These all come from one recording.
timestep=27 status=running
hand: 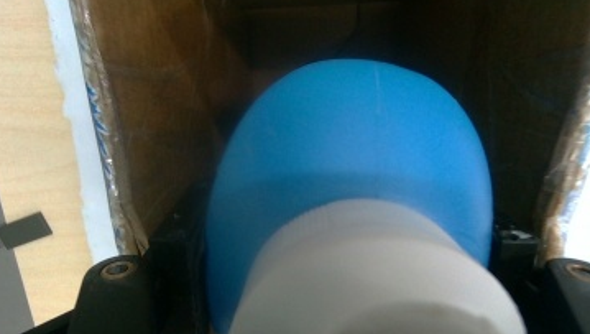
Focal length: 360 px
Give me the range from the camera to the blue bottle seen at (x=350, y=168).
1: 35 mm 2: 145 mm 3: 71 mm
3
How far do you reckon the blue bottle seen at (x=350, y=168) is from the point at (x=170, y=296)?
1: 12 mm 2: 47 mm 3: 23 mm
2
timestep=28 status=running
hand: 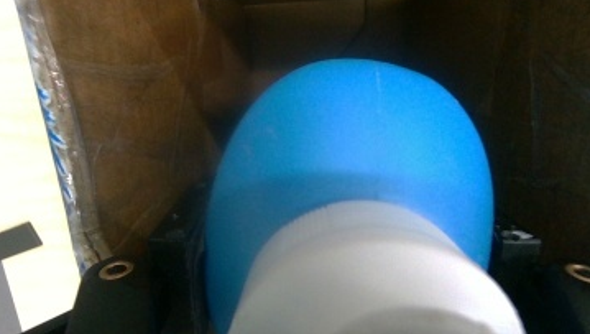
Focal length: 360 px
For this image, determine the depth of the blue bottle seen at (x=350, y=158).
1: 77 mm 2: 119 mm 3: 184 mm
1
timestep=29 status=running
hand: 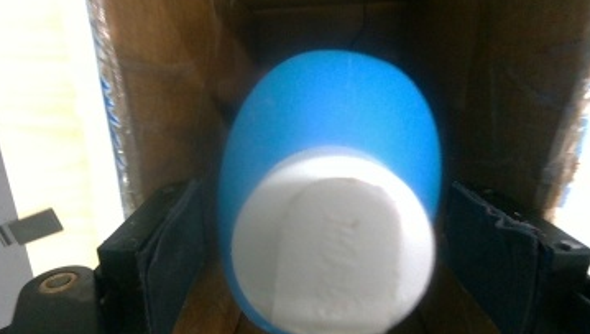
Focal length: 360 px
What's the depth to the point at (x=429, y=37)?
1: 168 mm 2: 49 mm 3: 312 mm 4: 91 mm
1
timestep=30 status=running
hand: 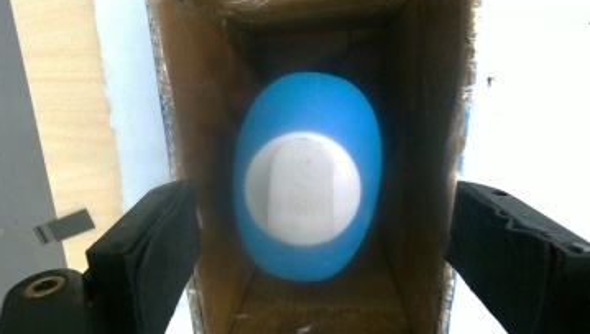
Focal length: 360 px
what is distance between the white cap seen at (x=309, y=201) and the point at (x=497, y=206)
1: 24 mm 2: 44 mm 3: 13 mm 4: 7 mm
2
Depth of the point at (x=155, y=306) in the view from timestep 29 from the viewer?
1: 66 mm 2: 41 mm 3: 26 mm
1
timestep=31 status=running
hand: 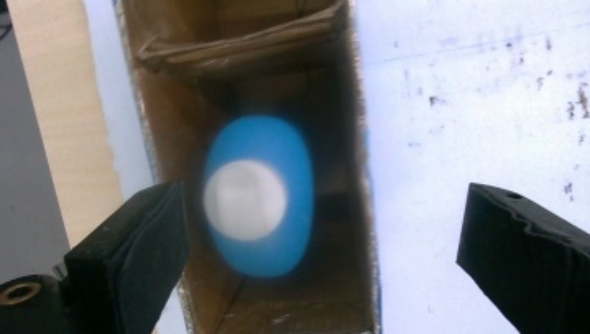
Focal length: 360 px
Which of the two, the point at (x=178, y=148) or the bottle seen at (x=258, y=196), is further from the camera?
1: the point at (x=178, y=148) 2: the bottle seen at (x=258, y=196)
1
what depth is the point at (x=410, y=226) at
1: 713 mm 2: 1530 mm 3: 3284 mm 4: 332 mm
4
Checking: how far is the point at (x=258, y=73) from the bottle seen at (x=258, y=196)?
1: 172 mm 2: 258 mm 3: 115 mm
1
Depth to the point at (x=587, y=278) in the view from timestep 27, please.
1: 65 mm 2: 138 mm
1
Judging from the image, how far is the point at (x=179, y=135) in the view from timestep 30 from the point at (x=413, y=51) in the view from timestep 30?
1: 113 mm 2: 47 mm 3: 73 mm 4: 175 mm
1
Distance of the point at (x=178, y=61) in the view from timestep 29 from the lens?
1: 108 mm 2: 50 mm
1
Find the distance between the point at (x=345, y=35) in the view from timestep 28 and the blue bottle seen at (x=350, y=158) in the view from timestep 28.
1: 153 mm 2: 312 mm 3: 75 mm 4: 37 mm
1
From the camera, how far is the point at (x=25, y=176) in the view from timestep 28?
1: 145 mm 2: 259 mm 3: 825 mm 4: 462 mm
2
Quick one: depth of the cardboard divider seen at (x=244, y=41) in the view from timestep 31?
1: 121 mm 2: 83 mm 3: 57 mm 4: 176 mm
4
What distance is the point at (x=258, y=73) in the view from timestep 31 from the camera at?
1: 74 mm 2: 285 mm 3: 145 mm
2
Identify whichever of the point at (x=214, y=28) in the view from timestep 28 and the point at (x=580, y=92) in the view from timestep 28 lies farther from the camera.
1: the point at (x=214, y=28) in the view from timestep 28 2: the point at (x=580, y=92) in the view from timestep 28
1
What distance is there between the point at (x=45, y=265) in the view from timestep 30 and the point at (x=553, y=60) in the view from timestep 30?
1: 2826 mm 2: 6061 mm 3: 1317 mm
3
